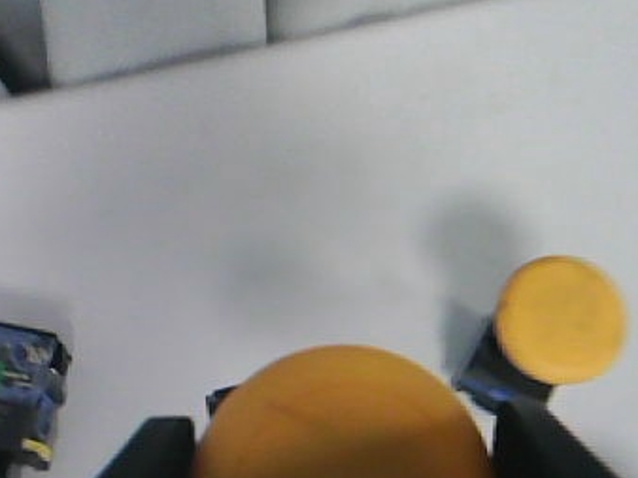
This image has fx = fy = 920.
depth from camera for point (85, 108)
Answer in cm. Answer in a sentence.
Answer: From the viewpoint of this photo, point (85, 108) is 37 cm away.
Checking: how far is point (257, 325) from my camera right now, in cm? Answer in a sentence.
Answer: Point (257, 325) is at a depth of 35 cm.
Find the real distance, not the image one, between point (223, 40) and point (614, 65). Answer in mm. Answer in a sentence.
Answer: Point (223, 40) and point (614, 65) sit about 164 mm from each other.
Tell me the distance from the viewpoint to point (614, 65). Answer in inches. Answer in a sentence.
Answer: Point (614, 65) lies at roughly 15 in from the camera.
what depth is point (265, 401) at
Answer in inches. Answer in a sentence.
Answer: The depth of point (265, 401) is 4 in.
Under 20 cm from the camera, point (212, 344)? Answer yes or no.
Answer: No.
